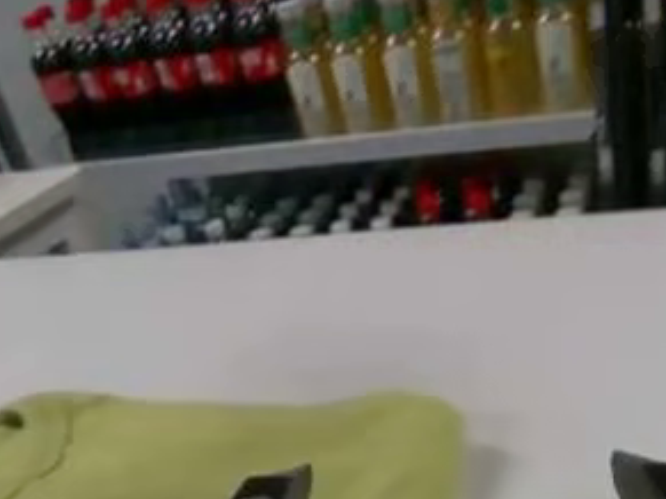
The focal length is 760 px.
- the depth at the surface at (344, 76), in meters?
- The surface at (344, 76) lies at roughly 1.112 meters from the camera.
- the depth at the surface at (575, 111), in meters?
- The surface at (575, 111) lies at roughly 0.998 meters from the camera.
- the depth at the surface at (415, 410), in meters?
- The surface at (415, 410) lies at roughly 0.362 meters from the camera.
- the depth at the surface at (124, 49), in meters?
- The surface at (124, 49) lies at roughly 1.224 meters from the camera.
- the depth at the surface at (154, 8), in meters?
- The surface at (154, 8) lies at roughly 1.187 meters from the camera.
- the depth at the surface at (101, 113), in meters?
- The surface at (101, 113) lies at roughly 1.292 meters from the camera.
